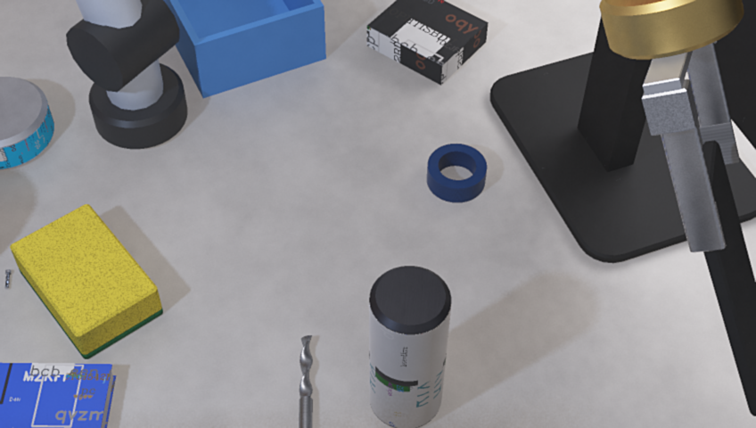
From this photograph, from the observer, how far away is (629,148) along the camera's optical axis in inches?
36.77

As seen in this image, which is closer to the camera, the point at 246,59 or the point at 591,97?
the point at 591,97

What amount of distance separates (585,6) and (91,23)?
47.8 cm

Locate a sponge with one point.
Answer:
(87, 280)

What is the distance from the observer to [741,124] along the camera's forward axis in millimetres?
786

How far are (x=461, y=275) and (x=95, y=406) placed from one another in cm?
29.6

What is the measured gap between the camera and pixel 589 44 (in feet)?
3.483

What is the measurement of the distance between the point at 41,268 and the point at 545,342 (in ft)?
1.267

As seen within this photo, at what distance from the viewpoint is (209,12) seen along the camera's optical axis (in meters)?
1.082

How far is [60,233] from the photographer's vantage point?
2.864 ft

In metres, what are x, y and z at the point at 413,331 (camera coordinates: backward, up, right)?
(-0.705, -0.074, 0.022)

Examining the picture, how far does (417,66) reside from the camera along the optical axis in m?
1.028

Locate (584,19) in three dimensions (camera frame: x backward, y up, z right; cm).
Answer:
(-108.3, 18.8, 19.9)

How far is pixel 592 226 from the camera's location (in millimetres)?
912

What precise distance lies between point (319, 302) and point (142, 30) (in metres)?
0.260

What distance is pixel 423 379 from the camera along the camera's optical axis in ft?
2.468

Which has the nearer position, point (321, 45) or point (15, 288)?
point (15, 288)

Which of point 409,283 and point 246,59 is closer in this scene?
point 409,283
